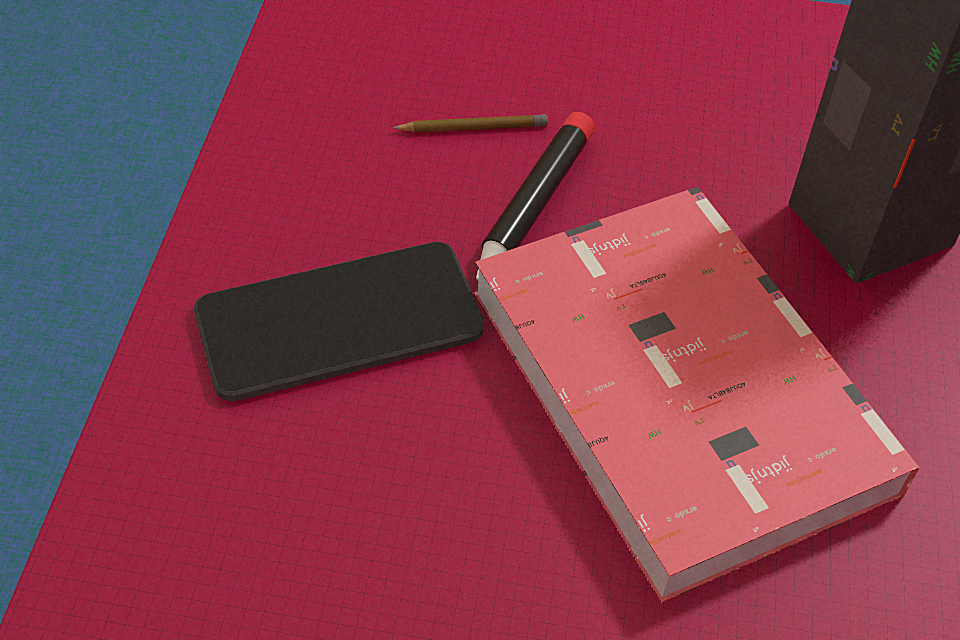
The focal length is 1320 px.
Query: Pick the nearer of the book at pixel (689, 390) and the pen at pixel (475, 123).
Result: The book.
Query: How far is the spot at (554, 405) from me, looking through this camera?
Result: Around 27 inches.
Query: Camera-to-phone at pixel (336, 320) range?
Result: Around 29 inches.
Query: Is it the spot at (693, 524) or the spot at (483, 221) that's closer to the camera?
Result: The spot at (693, 524).
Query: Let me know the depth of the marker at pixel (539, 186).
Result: Around 31 inches.
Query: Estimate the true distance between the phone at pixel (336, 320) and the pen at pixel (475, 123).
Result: Around 7 inches.
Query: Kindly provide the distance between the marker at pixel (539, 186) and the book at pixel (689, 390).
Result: Around 7 inches.
